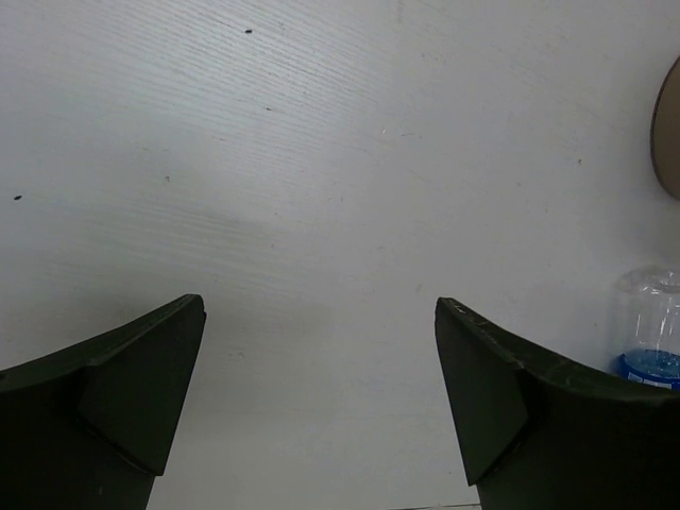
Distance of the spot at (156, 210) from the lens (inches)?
9.6 inches

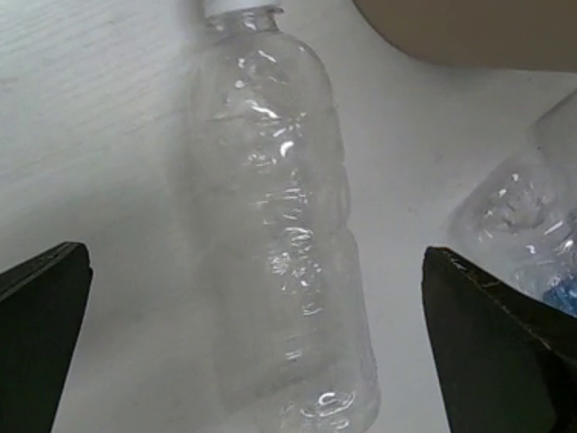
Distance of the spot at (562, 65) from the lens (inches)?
9.1 inches

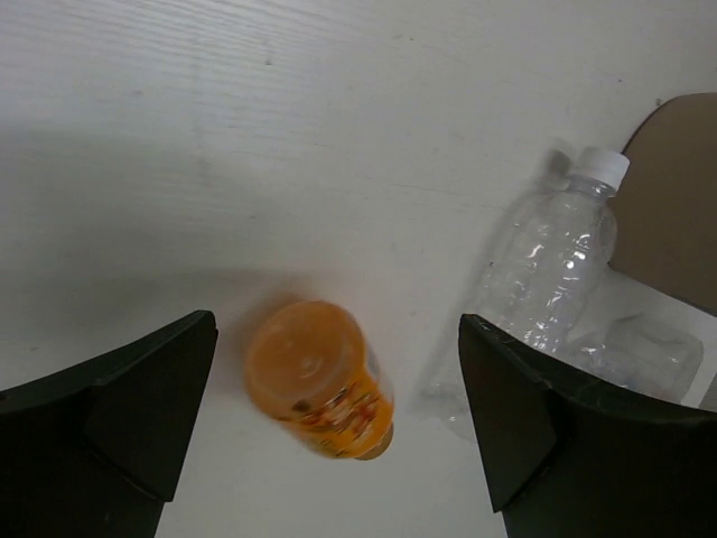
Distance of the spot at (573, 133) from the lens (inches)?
11.9 inches

